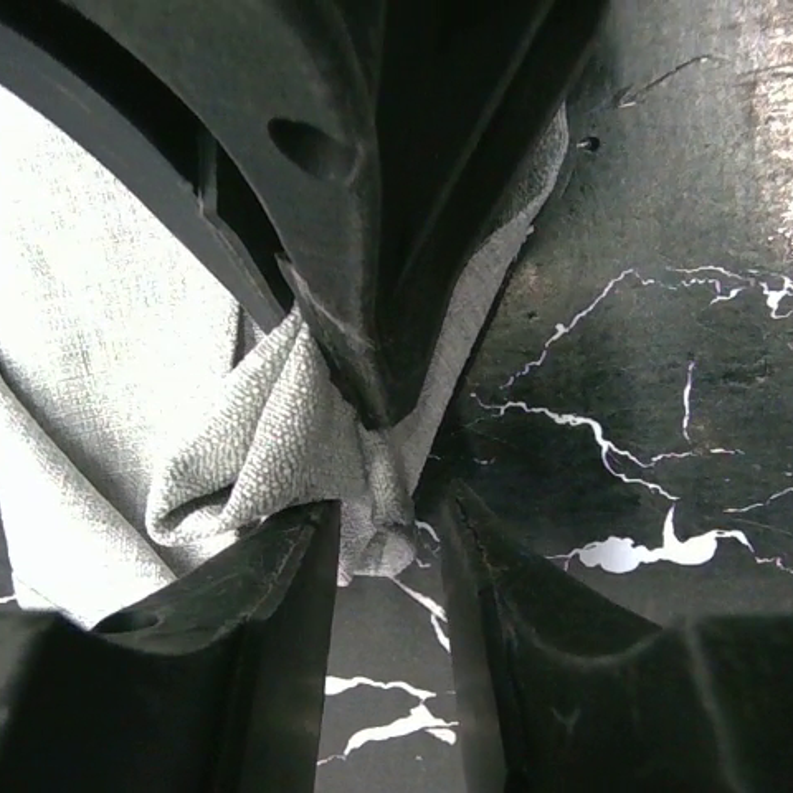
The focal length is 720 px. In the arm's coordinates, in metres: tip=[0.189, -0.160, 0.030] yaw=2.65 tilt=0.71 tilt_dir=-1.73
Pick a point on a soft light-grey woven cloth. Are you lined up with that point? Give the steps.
Soft light-grey woven cloth: pixel (73, 313)
Going straight down, the gripper lands at: (387, 488)
Offset right in the picture ~ -0.079 m
Offset up in the picture ~ 0.034 m
Picture right, in the arm's axes = (cos(yaw), sin(yaw)) = (cos(2.65), sin(2.65)) = (-0.882, 0.472)
Picture up, in the arm's axes = (-sin(yaw), cos(yaw)) = (-0.472, -0.882)
Move = offset right * picture right + offset up * picture up = -0.079 * (-0.882, 0.472) + 0.034 * (-0.472, -0.882) = (0.054, -0.067) m
Goal = tip + move = (0.189, -0.160) + (0.054, -0.067) = (0.243, -0.227) m
Length of the move = sqrt(0.054**2 + (-0.067)**2) = 0.086 m
Lined up (within 0.02 m)? 0.086 >= 0.02, so no
